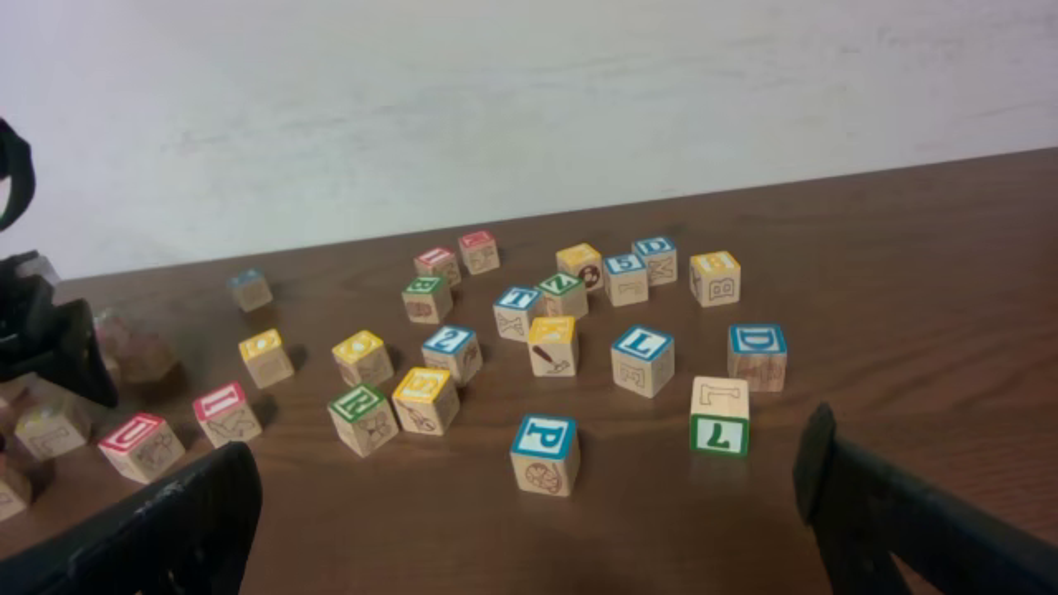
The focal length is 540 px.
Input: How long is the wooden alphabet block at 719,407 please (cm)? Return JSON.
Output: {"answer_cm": 4.1}
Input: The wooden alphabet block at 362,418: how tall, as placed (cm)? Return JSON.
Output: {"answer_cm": 3.2}
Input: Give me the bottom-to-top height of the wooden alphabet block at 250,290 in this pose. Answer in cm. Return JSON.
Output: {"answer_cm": 3.0}
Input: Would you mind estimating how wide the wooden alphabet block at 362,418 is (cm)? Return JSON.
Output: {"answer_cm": 3.8}
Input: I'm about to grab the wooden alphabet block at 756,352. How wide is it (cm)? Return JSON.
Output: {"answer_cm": 3.3}
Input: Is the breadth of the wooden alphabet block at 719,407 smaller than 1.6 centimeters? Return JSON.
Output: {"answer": false}
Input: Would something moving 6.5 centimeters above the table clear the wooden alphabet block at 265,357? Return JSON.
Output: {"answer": true}
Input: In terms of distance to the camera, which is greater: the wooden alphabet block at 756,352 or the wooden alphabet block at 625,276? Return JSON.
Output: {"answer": "wooden alphabet block at 625,276"}
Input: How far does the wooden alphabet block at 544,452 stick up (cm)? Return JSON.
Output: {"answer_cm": 3.2}
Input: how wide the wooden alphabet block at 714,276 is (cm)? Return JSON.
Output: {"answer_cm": 3.6}
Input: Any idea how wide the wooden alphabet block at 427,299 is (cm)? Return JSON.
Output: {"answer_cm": 4.1}
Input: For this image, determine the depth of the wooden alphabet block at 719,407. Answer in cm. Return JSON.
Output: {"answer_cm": 28.8}
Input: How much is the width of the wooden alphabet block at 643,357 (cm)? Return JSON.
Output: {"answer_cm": 3.8}
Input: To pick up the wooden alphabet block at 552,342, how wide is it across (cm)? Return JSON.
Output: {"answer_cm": 3.4}
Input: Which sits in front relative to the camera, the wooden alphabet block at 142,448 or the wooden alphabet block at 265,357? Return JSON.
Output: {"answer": "wooden alphabet block at 142,448"}
